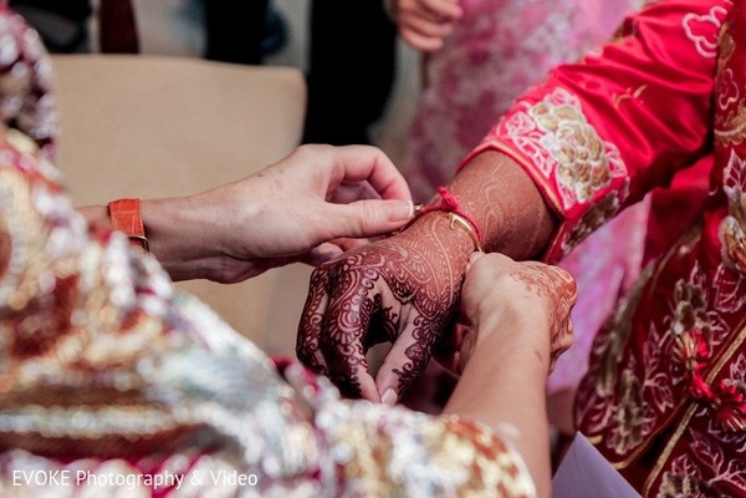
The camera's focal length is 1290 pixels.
**What depth would a depth sensor at the camera report for the beige chair back in centimetres?**
approximately 167.9 centimetres

**From where the camera stands, is the red string bracelet or point (82, 290) closer?**
point (82, 290)

**closest to cam between point (221, 145) and point (19, 339)?**
point (19, 339)

**What's the depth to point (123, 303) in centimetres?**
approximately 79.8 centimetres

**How long would a straight line from the red string bracelet located at (454, 216) to the beige chair back located at (184, 152) be in centimetres?**
approximately 58.4 centimetres

**Tell me the distance between point (123, 303) and point (82, 290). Measure in centimetres.**
approximately 2.6 centimetres

